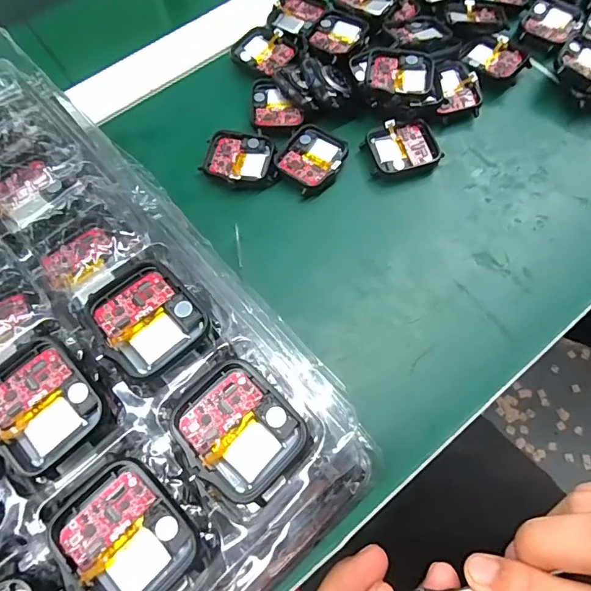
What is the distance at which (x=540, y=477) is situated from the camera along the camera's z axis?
0.331 m

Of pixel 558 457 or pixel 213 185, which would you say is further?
pixel 558 457

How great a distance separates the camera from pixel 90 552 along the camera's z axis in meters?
0.141

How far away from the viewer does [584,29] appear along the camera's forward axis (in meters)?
0.311

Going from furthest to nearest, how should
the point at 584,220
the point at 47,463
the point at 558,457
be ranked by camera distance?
the point at 558,457 → the point at 584,220 → the point at 47,463

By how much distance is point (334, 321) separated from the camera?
25.4cm

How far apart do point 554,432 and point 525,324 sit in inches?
32.27

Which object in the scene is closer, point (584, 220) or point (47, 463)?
point (47, 463)

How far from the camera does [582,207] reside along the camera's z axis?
271mm

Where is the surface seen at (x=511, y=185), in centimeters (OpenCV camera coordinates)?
(13.9, -7.1, 27.8)

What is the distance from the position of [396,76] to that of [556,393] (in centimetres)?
89.7

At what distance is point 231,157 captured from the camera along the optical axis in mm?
281

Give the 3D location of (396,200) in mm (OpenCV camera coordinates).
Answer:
(66, -62, 280)

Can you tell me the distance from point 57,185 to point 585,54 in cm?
34.4

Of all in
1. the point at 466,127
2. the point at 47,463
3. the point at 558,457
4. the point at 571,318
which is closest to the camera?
the point at 47,463

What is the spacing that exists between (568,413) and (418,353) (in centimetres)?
87.1

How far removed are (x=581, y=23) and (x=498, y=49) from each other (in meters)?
0.068

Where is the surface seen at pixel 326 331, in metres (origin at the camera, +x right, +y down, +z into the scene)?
(0.018, 0.021, 0.252)

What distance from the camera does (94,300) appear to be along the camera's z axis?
172 millimetres

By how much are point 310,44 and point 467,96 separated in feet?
0.376

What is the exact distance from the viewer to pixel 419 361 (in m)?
0.240

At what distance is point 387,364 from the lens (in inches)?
9.57
